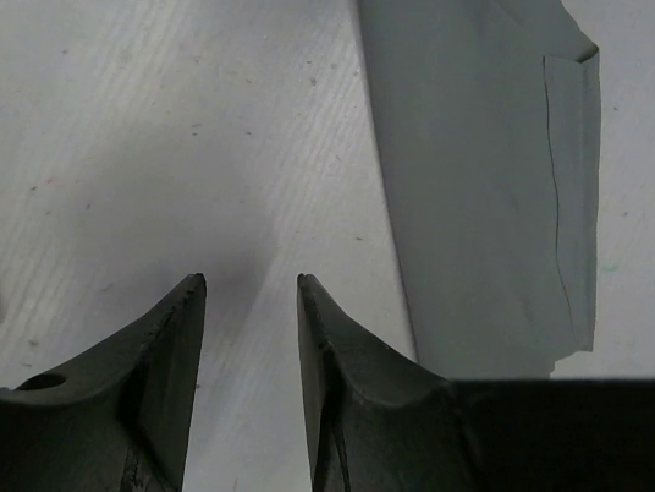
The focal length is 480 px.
[request] how far forward along the approach axis is the grey cloth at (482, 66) relative to the finger tips
Options: 2 inches | 1 inch | 5 inches | 3 inches
[reply] 3 inches
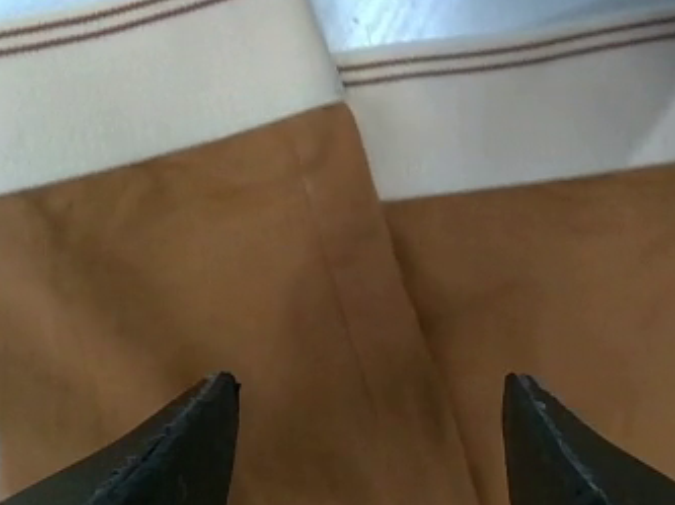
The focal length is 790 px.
[request] how far forward along the approach axis is the cream waistband relative to the finger tips
Options: 5 inches | 3 inches | 1 inch | 2 inches
[reply] 3 inches
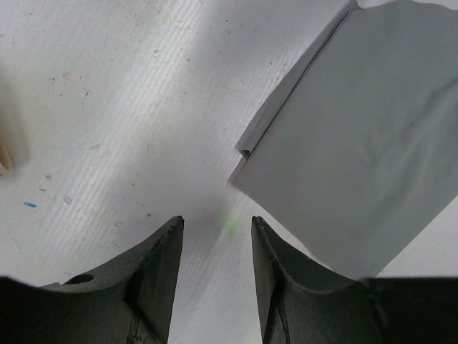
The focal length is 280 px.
[request] how far forward along the approach axis is the grey fabric at (353, 164) relative to the finger tips
Options: 1 inch | 2 inches
[reply] 2 inches
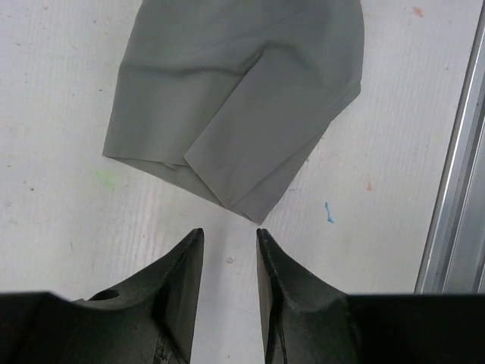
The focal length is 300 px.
[request] how far forward along the approach axis is the grey cloth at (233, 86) relative to the finger tips
Options: 2 inches | 4 inches
[reply] 4 inches
